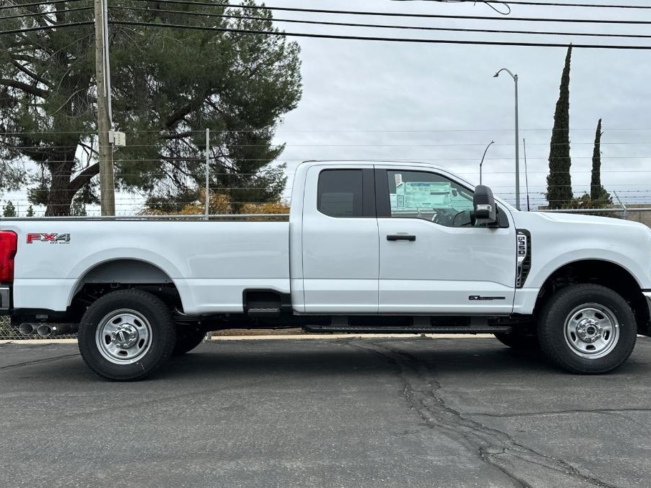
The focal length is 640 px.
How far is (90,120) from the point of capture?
63.9 feet

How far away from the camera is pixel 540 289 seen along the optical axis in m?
6.25

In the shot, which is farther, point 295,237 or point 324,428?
point 295,237

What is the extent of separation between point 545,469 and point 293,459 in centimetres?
151

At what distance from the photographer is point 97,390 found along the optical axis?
5.96 m

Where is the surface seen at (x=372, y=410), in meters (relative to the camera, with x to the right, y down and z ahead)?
(0.37, 1.33, 5.10)

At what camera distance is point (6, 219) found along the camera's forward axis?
7384 mm

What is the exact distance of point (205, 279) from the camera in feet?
20.4

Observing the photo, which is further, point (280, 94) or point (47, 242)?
point (280, 94)

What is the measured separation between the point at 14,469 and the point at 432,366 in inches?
170

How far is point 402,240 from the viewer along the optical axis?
6171 mm

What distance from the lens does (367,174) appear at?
644 centimetres

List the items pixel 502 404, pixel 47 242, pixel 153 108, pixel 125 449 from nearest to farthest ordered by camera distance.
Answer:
pixel 125 449 → pixel 502 404 → pixel 47 242 → pixel 153 108

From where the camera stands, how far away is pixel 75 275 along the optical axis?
619 cm

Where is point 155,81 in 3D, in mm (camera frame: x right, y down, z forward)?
(-5439, -5221, 20385)

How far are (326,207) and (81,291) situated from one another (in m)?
2.67

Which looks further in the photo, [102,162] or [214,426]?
[102,162]

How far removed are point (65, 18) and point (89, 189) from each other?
19.9 ft

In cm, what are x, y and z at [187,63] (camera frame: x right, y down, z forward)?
(-425, -559, 1966)

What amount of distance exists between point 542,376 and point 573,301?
0.81m

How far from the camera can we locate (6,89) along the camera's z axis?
70.3ft

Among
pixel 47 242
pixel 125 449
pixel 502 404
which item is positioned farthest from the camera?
pixel 47 242

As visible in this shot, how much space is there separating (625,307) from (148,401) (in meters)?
4.55
